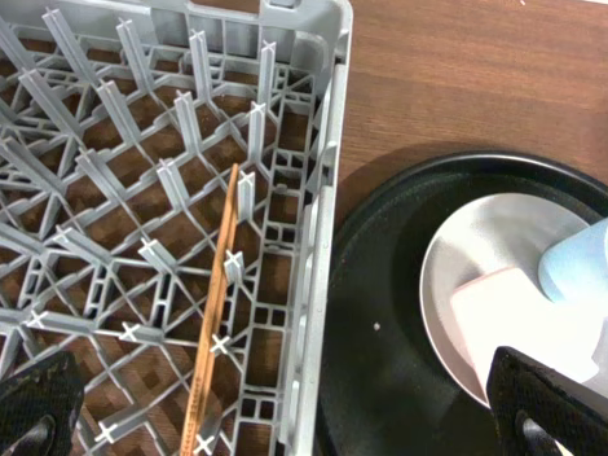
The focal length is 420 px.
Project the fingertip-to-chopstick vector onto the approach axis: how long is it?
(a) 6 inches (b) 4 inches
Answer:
a
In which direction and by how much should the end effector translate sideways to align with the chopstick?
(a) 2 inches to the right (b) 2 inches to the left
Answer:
b
